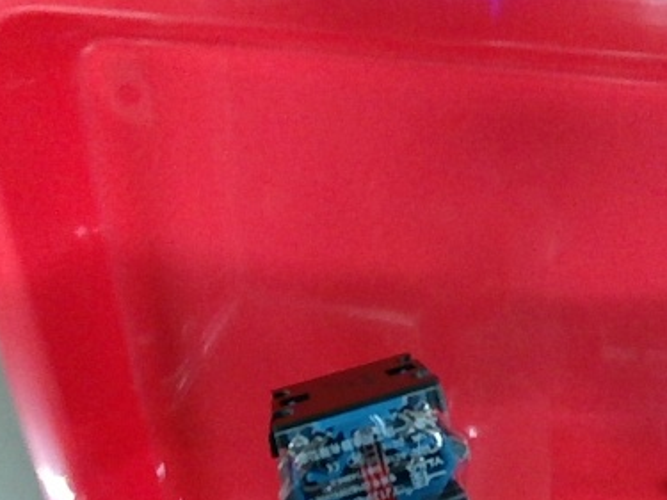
Query: what's the real distance the red button located at <369, 468> to point <187, 415>
A) 131 mm
B) 36 mm
C) 85 mm
D) 55 mm
Result: A
Query: camera to the red button located at <369, 468> distance pls
A) 80 mm
B) 46 mm
C) 137 mm
D) 236 mm
Result: C
Query: Range to point <187, 415>?
A) 446 mm
B) 253 mm
Result: B
Query: Depth estimate for point <522, 239>, please.
A) 193 mm
B) 638 mm
C) 351 mm
D) 1162 mm
Result: A
Query: What is the depth value of point <605, 194>?
A) 114 mm
B) 181 mm
C) 288 mm
D) 459 mm
Result: B
Query: What depth would a depth sensor at the camera report for point <605, 463>?
A) 222 mm
B) 111 mm
Result: A
Query: Looking at this photo, would you say point <374, 91> is nearer to the camera than point <621, 40>?
A) No
B) Yes
Result: A
